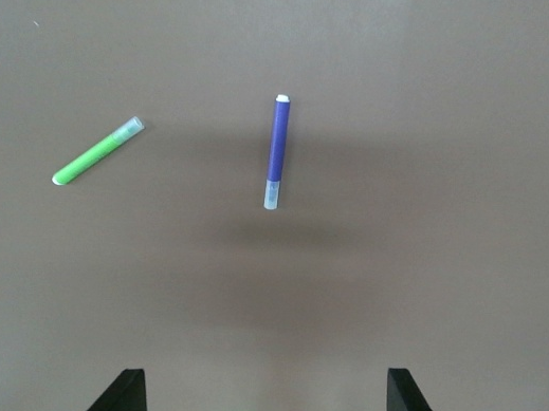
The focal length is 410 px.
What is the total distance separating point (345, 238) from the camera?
50.6cm

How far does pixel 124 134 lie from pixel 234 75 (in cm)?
14.4

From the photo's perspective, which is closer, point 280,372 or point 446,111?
point 446,111

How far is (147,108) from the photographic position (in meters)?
0.473

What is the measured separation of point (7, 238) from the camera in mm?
541

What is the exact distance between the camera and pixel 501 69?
429mm

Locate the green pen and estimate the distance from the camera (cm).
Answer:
(97, 151), 48.7 cm

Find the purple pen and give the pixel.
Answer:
(277, 151)

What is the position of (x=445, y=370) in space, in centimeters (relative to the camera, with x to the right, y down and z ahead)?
(24.4, 23.5, 56.0)

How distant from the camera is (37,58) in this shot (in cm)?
46.4

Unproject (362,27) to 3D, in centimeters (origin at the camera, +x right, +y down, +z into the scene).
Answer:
(9.1, -18.4, 42.8)

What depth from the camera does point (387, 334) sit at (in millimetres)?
547

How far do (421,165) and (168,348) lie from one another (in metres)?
0.421

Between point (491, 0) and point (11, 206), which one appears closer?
point (491, 0)

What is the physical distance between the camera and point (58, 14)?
0.447 meters

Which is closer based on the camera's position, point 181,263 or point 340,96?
point 340,96

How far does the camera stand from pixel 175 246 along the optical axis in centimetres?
52.7

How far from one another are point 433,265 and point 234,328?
0.278m

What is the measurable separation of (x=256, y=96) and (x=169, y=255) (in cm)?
22.9
